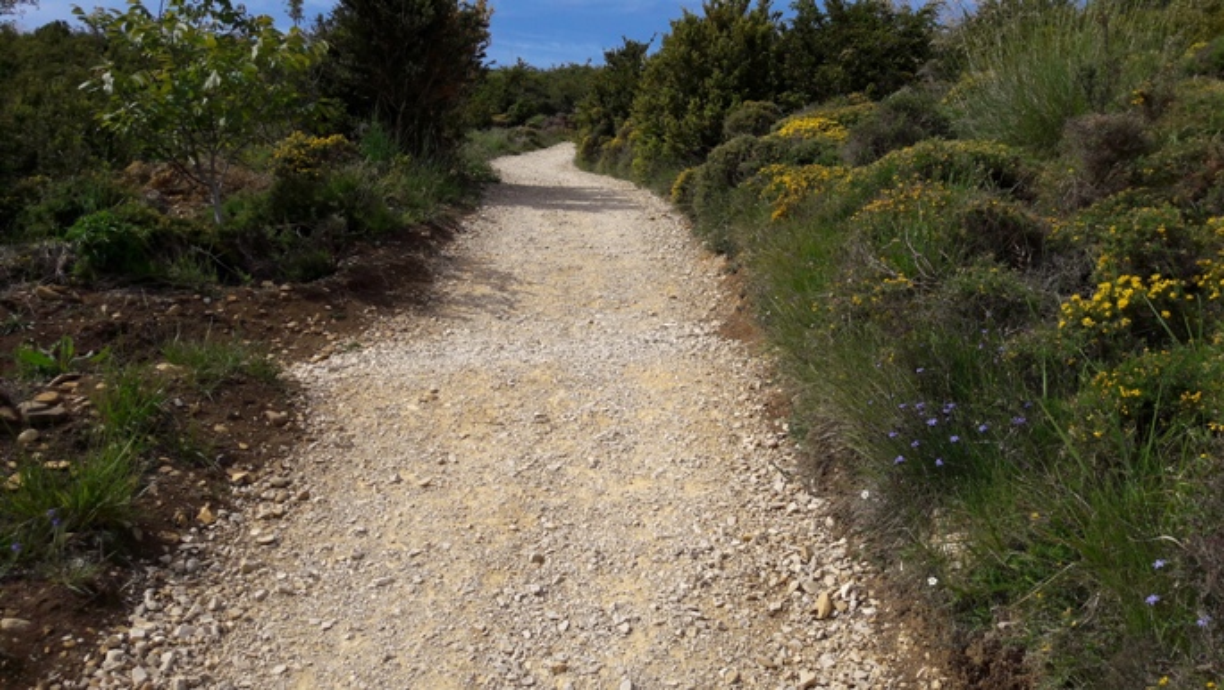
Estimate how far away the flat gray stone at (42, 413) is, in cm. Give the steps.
Edges: (21, 414), (70, 417)
True span: about 23.9 cm
Span in the image = sqrt((70 - 21)^2 + (417 - 414)^2) = 49 px
Focal length: about 820 px
Depth = focal length * true span / span in the image = 820 * 23.9 / 49 = 400.0 cm
